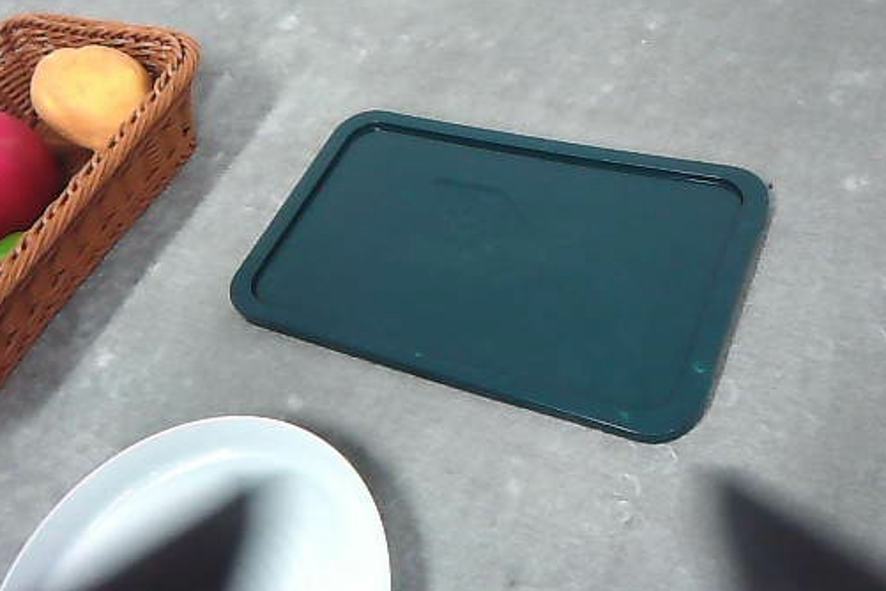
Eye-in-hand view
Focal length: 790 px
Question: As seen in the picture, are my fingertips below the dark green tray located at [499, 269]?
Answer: Yes.

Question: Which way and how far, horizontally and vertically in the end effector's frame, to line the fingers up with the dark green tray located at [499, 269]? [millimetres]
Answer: Move the gripper 7 millimeters to the right and 65 millimeters down.

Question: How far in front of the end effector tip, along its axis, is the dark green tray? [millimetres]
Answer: 295 millimeters more.

